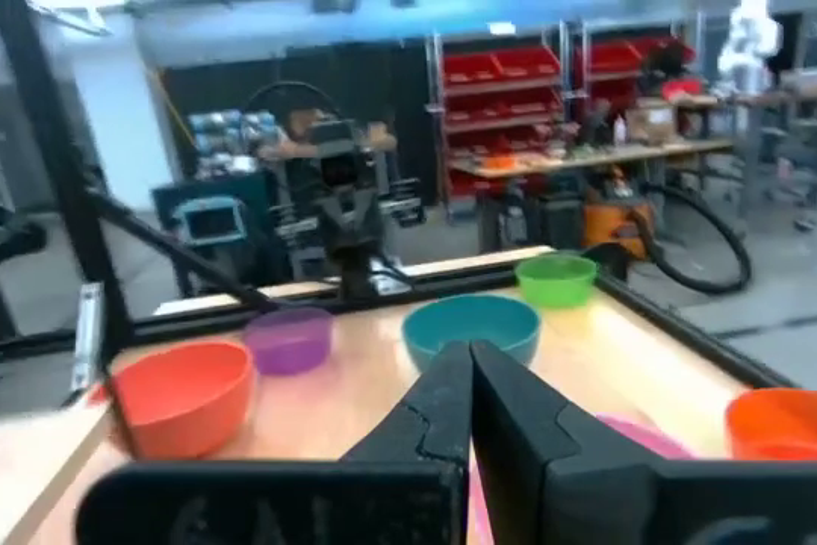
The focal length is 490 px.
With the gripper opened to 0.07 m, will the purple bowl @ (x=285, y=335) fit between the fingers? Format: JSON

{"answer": false}

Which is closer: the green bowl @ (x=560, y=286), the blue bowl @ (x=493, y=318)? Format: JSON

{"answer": "blue bowl"}

